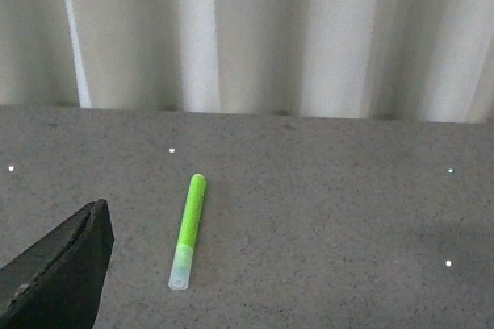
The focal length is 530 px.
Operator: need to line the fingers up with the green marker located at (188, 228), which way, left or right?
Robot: left
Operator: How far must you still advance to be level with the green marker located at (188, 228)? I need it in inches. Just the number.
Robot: 10.9
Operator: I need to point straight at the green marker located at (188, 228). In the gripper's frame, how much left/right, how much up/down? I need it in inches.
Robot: left: 3.2 and down: 10.0
